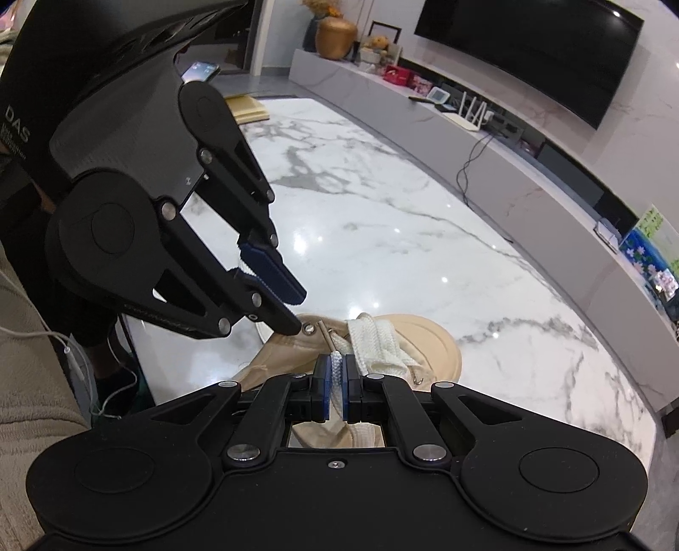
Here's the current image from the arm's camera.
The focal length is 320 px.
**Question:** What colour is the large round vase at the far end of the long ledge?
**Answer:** Orange-brown

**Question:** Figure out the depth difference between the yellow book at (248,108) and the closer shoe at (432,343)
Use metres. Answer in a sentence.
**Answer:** In this image, the yellow book at (248,108) is behind the shoe at (432,343) by roughly 0.337 m.

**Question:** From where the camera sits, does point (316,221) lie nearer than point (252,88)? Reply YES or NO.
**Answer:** YES.

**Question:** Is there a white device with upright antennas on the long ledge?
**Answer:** Yes, a white device with upright antennas is on the ledge.

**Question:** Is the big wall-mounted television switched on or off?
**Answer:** Switched off

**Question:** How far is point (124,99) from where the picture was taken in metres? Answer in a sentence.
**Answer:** The depth at point (124,99) is 0.084 m.

